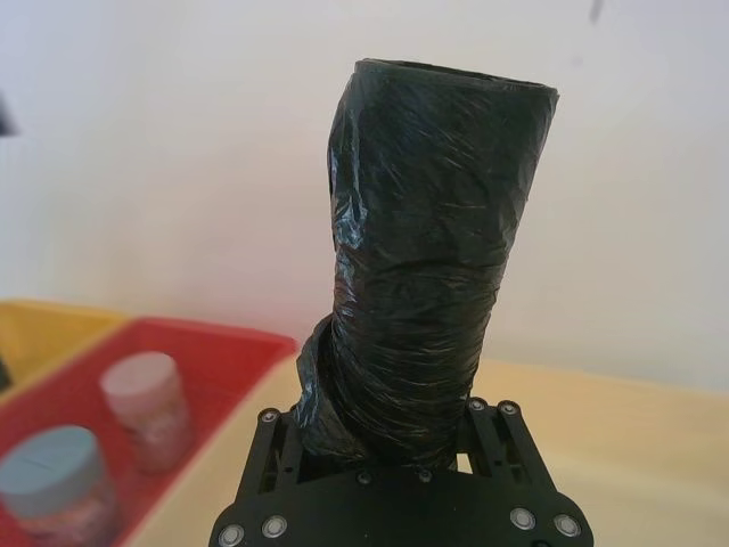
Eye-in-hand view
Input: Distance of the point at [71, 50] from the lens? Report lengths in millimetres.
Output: 388
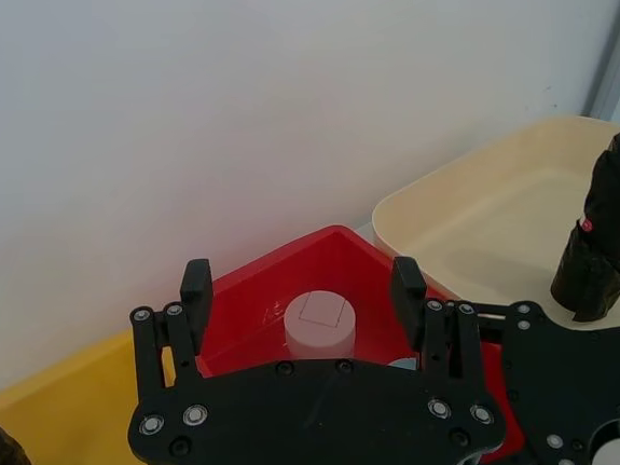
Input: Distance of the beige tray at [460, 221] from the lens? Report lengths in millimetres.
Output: 485
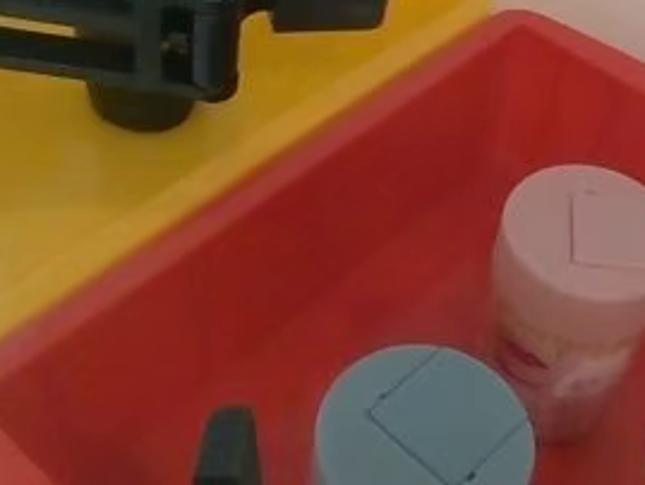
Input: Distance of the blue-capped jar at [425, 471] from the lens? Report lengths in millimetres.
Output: 203
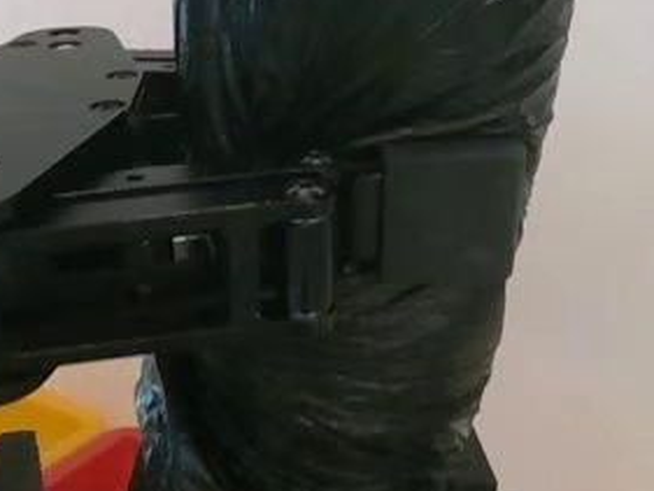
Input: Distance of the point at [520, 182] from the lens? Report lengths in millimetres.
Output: 116
